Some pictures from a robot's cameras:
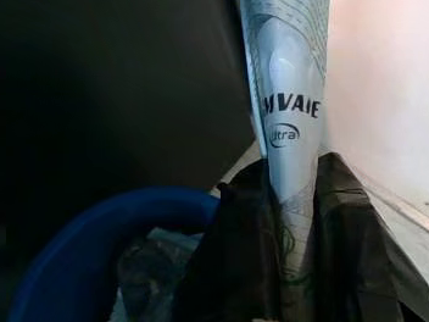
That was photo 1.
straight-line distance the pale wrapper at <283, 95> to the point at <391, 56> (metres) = 0.82
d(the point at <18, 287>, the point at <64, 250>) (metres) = 0.05
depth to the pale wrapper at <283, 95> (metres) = 0.08
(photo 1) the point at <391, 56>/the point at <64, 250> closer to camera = point at <64, 250>
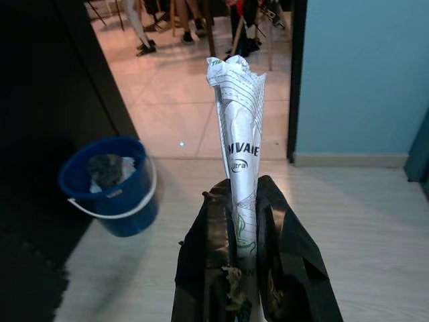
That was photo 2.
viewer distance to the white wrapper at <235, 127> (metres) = 0.08
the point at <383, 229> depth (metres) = 0.86
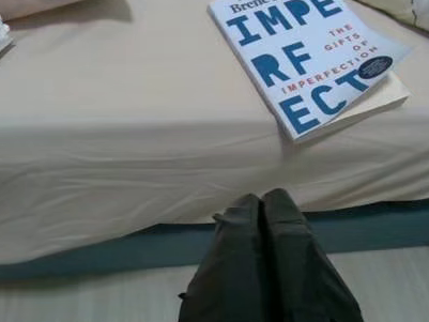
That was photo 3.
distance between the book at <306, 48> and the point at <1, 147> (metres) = 0.36
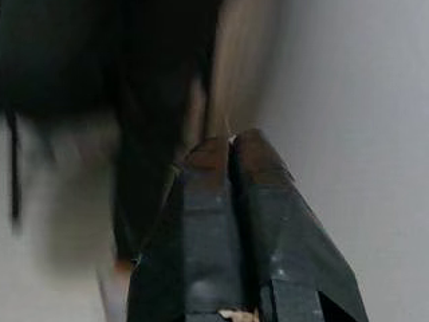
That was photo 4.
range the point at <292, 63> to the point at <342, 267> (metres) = 0.99
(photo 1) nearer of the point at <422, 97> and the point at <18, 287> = point at <18, 287>
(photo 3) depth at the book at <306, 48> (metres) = 0.53
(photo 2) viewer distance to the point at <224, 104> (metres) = 0.09
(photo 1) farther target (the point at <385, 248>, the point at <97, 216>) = point at <97, 216>
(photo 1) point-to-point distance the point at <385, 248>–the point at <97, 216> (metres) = 0.45
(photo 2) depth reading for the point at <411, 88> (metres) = 0.83
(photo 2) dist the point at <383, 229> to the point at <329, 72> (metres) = 0.53
